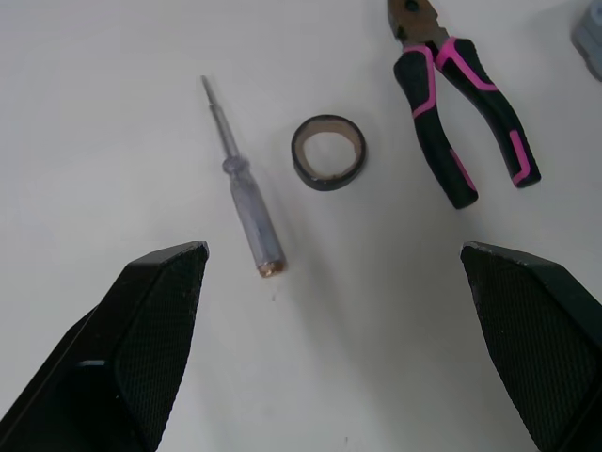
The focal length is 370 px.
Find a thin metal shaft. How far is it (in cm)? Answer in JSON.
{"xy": [230, 150], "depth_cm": 20.9}
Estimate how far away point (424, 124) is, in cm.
20.3
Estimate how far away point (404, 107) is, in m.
0.218
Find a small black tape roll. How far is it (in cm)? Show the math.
Pixel: (324, 122)
Opposite edges: (293, 153), (366, 153)
Span in the image = 366 - 293 = 73 px
True span ~ 4.1 cm
Distance = focal length * true span / span in the image = 370 * 4.1 / 73 = 20.8 cm
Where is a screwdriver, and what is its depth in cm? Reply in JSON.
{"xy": [251, 209], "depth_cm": 19.7}
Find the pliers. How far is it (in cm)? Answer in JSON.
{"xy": [429, 49], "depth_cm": 21.8}
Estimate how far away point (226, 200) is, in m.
0.201
